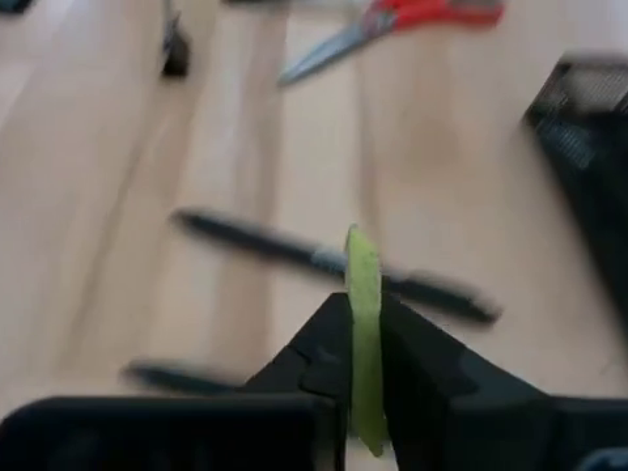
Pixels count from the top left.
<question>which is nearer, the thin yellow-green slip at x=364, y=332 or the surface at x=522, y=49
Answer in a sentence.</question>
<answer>Of the surface at x=522, y=49 and the thin yellow-green slip at x=364, y=332, the one nearer the lens is the thin yellow-green slip at x=364, y=332.</answer>
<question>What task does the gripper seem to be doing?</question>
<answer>It seems to be holding a thin slip above a table with stationery on it.</answer>
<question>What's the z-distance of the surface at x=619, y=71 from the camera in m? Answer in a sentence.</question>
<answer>In this image, the depth of the surface at x=619, y=71 is roughly 0.216 m.</answer>
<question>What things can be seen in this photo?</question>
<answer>Scissors, dark pens, a yellow-green slip, a black mesh holder, a wooden table and black gripper fingers</answer>
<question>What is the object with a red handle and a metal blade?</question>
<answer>A pair of scissors</answer>
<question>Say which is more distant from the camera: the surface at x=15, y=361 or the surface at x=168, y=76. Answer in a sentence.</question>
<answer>Looking at the surface at x=15, y=361 and the surface at x=168, y=76, the one further back is the surface at x=168, y=76.</answer>
